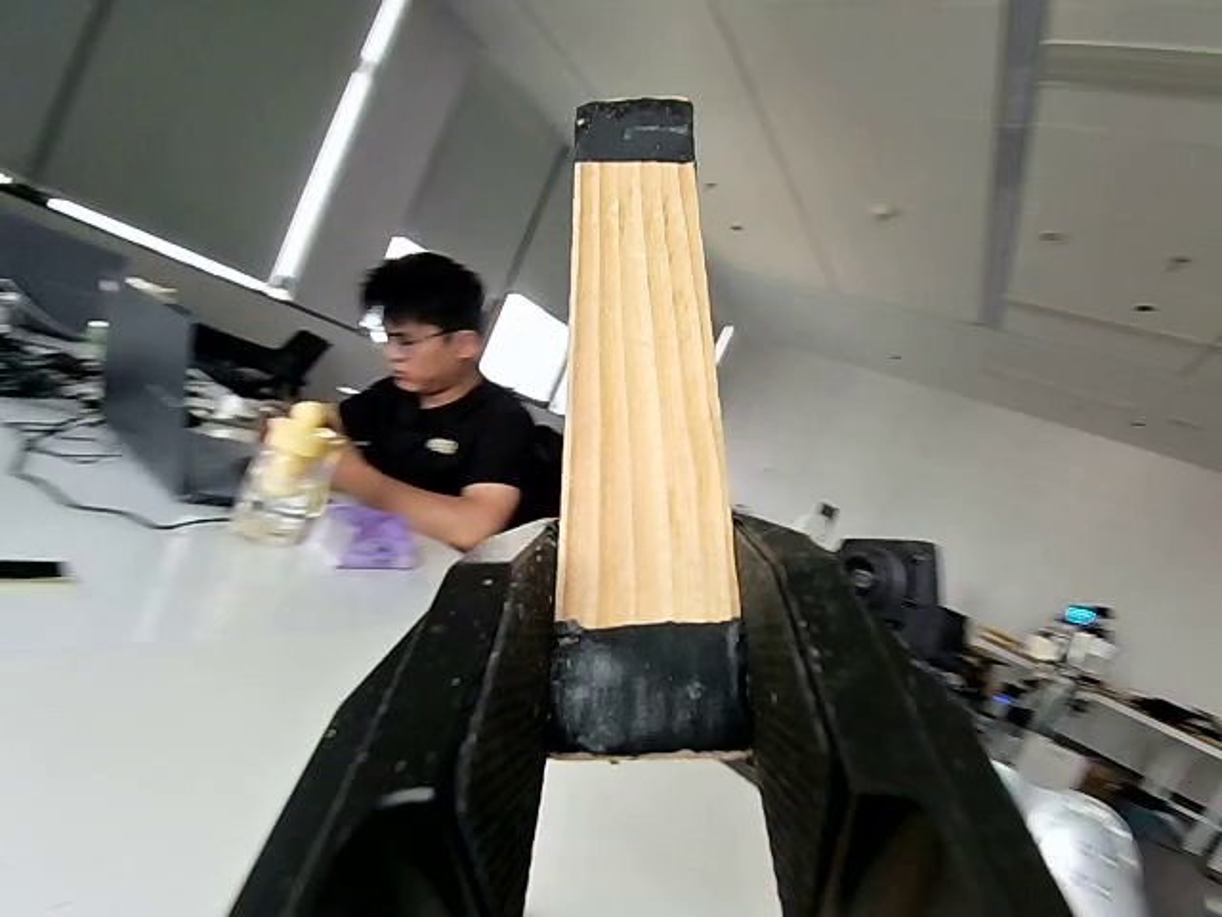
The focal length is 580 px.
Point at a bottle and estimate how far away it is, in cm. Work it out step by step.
Pixel: (281, 497)
Edge pixels: (267, 540), (316, 404)
Size in pixels = √((316 - 267)² + (540 - 404)²) = 145 px
Physical size ≈ 18.7 cm
Distance from the camera = focal length × physical size / size in pixels = 580 × 18.7 / 145 = 74.8 cm
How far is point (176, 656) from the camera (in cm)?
48.0
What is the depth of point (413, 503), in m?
1.02
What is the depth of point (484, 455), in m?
1.14
